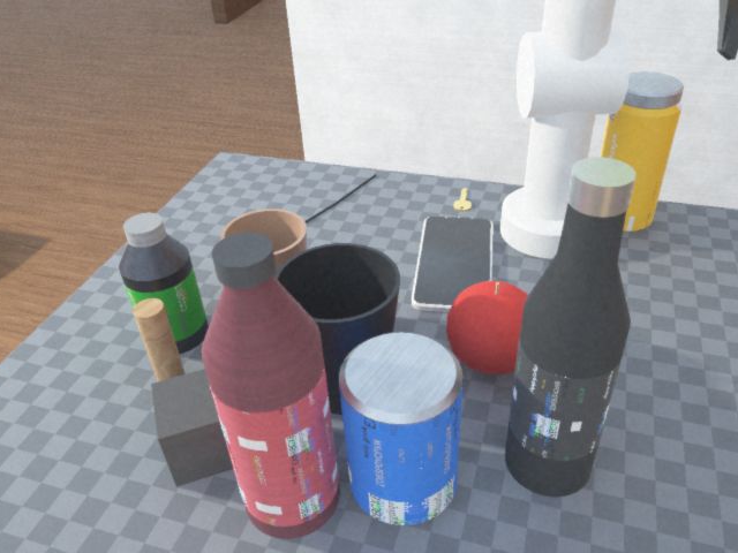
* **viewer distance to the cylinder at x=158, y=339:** 19.5 in.
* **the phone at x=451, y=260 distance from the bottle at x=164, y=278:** 10.7 in.
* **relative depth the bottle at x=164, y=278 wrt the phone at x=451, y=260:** -4.8 in.
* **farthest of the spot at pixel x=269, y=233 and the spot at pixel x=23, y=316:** The spot at pixel x=23, y=316.
